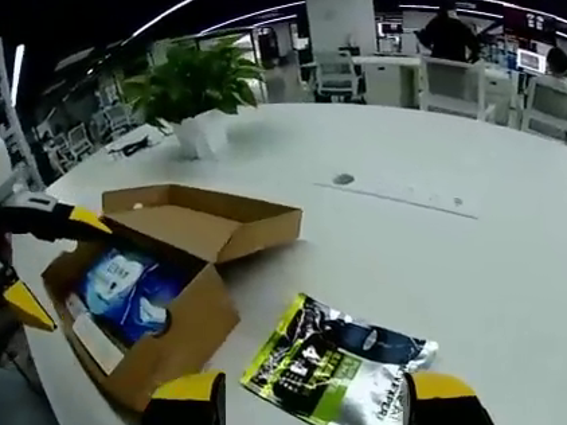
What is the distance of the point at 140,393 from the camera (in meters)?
0.189

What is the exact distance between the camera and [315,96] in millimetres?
3505

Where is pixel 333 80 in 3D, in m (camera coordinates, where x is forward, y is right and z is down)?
(3.085, 0.553, -1.592)

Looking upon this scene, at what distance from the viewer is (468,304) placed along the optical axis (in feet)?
0.832

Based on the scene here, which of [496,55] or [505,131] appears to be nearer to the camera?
[505,131]

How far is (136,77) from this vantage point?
645 mm

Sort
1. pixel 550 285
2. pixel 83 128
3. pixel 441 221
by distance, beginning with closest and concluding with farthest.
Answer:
pixel 550 285
pixel 441 221
pixel 83 128

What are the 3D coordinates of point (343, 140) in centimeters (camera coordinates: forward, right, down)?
(69.1, 14.6, -18.4)

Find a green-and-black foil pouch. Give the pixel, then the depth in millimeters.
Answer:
[339, 370], 228 millimeters

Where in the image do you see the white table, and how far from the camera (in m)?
[527, 269], 0.265 m

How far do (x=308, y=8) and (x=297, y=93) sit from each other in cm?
196.9

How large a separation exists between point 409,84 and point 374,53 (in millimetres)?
2491

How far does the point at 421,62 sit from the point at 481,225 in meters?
1.702

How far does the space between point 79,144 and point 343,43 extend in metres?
5.322

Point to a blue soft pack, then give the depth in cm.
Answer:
(124,285), 32.3 cm

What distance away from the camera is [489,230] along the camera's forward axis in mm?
339

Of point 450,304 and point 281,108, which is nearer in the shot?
point 450,304

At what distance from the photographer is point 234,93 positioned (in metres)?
0.728

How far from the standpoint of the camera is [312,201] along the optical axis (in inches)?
18.91

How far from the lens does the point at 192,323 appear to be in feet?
0.791
